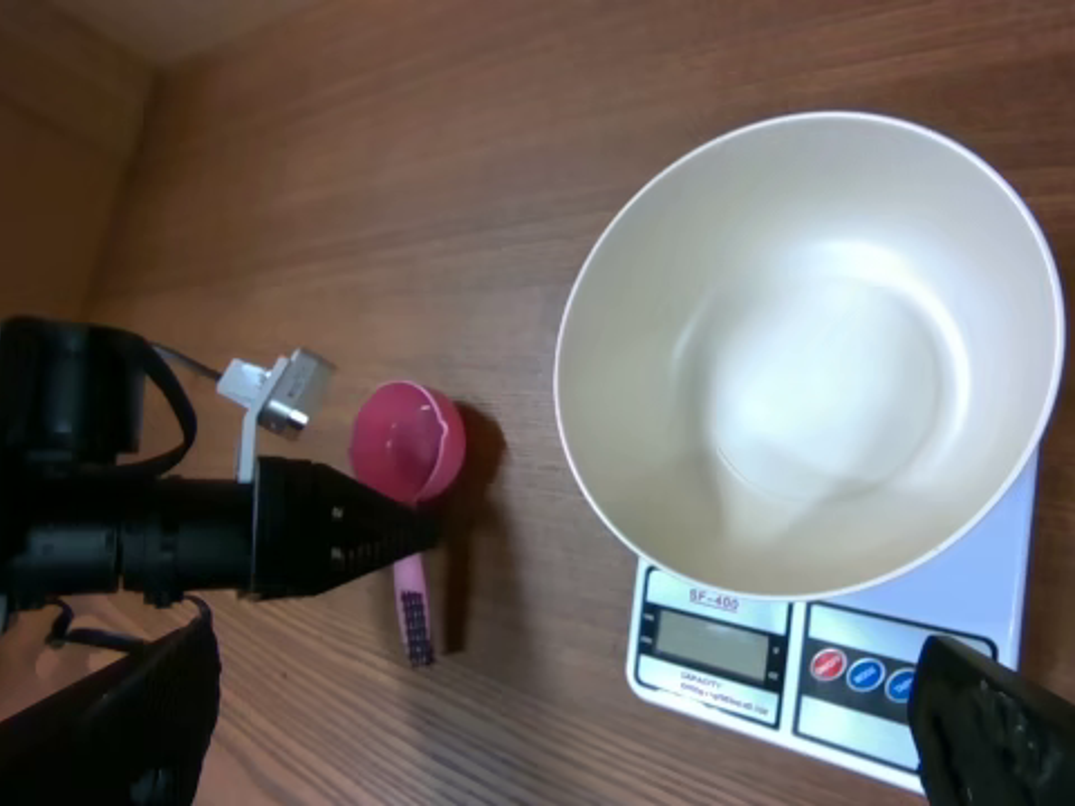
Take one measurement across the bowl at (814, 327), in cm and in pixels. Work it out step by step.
Actual size: about 16.2 cm
Edges: (808, 115), (808, 596)
Apparent size = 596 - 115 = 481 px
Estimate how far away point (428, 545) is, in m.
0.405
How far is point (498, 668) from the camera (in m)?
0.392
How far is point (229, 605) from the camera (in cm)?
53.3
